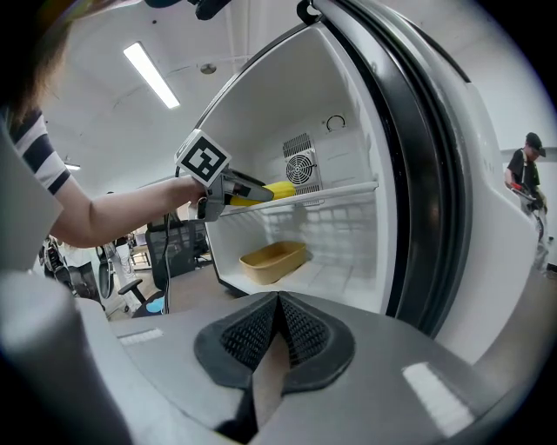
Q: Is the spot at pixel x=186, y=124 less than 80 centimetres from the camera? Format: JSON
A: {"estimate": false}
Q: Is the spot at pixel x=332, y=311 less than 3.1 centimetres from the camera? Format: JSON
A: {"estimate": false}
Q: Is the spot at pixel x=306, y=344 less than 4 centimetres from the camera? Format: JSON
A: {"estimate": false}
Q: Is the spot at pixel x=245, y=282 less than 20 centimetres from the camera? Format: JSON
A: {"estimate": false}
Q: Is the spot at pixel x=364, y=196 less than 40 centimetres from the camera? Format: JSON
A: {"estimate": true}
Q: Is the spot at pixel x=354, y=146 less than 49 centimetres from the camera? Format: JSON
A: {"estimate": true}
